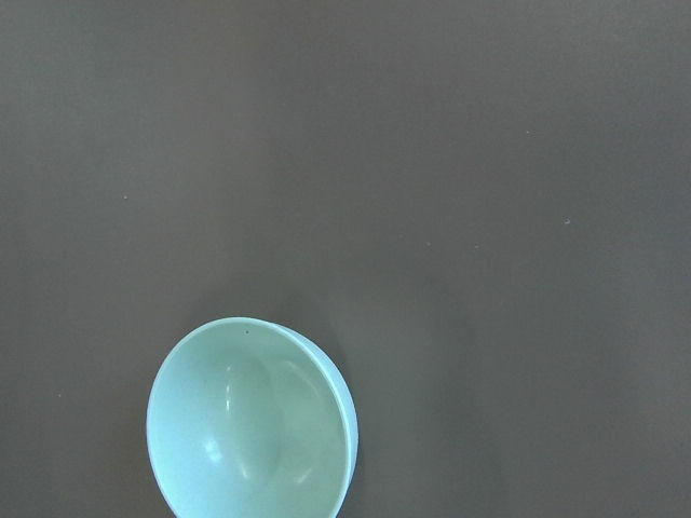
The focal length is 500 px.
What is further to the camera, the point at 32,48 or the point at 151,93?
the point at 32,48

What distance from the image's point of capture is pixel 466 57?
0.971ft

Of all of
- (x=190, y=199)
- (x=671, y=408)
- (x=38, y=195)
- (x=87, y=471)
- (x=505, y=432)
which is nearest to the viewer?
(x=671, y=408)

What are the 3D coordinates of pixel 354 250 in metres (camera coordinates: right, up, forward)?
(0.005, 0.004, 0.318)

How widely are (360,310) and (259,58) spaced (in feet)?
0.62

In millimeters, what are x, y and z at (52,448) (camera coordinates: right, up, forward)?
(-245, -159, 413)

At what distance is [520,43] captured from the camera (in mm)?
285

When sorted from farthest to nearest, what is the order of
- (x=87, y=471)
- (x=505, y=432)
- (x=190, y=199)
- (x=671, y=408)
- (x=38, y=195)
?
1. (x=38, y=195)
2. (x=87, y=471)
3. (x=190, y=199)
4. (x=505, y=432)
5. (x=671, y=408)

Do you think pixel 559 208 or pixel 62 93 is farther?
pixel 62 93

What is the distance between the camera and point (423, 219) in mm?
303

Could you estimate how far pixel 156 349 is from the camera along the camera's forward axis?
37.6 cm

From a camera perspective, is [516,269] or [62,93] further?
[62,93]

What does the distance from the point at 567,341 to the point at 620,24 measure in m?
0.17

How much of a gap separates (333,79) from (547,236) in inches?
6.63

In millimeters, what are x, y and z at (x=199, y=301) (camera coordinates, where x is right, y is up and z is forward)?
(-107, -32, 362)

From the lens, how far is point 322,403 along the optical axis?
12.53 inches

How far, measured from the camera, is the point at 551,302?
0.901 feet

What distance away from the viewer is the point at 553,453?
27.2 centimetres

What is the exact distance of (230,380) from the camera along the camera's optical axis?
0.33m

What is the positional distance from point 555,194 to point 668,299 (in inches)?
3.05

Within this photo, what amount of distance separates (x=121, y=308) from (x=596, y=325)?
333mm

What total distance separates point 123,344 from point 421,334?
23.6 centimetres

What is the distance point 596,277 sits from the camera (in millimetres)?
267
